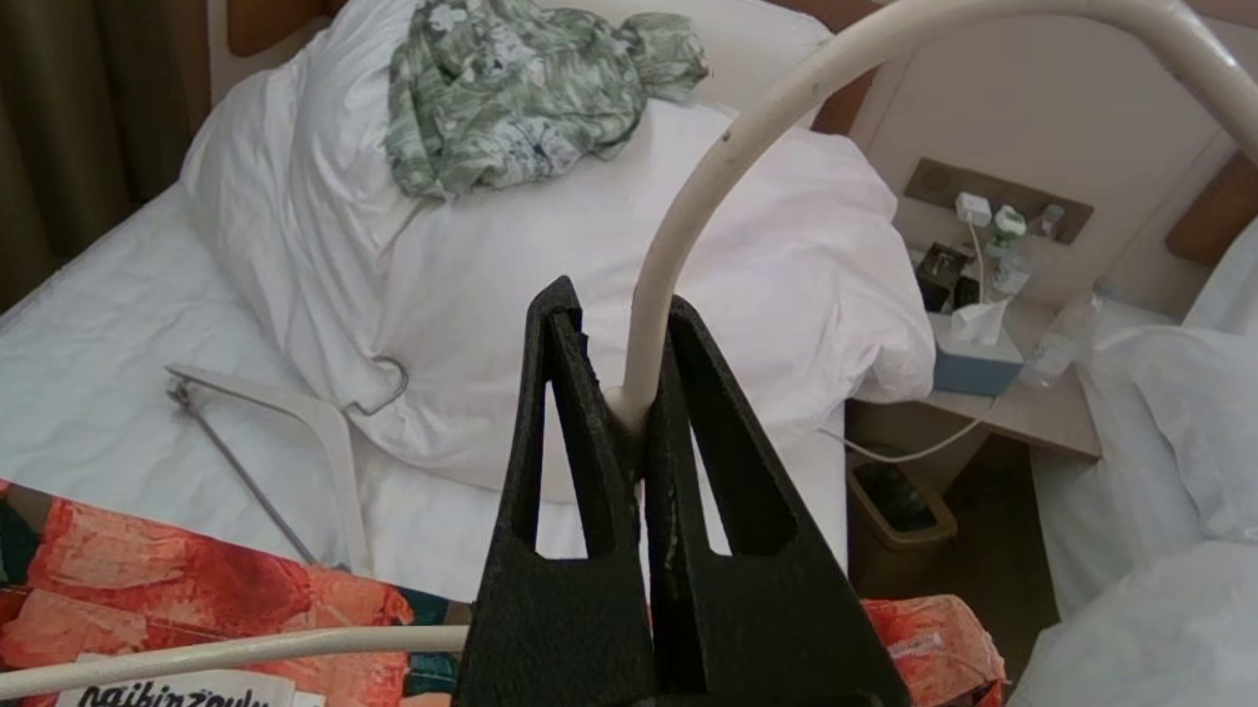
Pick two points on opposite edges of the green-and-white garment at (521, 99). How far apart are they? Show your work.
True size ≈ 31.1 cm
Opposite edges: (389, 61), (633, 132)
Size in pixels = √((633 − 389)² + (132 − 61)²) = 254 px
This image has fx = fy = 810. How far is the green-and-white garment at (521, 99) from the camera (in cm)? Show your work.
Distance = focal length × true size ÷ size in pixels = 810 × 31.1 ÷ 254 = 99.2 cm
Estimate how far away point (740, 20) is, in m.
1.33
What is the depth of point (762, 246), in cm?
106.3
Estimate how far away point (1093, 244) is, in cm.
161.7
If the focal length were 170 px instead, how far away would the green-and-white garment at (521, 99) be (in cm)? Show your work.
Distance = focal length × true size ÷ size in pixels = 170 × 31.1 ÷ 254 = 20.8 cm
